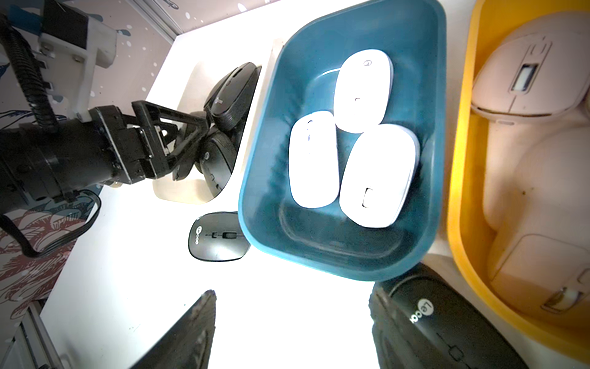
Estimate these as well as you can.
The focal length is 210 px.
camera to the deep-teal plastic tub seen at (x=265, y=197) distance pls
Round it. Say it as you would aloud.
Twenty-three centimetres
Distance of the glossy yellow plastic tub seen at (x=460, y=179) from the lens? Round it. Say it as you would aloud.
Thirteen centimetres
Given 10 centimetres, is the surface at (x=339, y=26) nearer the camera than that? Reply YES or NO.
NO
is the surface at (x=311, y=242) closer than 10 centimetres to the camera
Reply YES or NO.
NO
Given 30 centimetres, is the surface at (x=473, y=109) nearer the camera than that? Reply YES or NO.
YES
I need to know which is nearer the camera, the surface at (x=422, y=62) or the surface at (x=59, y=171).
The surface at (x=59, y=171)
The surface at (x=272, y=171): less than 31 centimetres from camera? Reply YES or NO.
YES
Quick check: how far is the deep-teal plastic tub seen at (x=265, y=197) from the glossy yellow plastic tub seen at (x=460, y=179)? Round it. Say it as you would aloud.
Seventeen centimetres
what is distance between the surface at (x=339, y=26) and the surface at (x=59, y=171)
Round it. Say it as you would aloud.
Twenty-nine centimetres
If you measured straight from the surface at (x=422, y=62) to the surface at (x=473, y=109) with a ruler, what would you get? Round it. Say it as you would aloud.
Eight centimetres
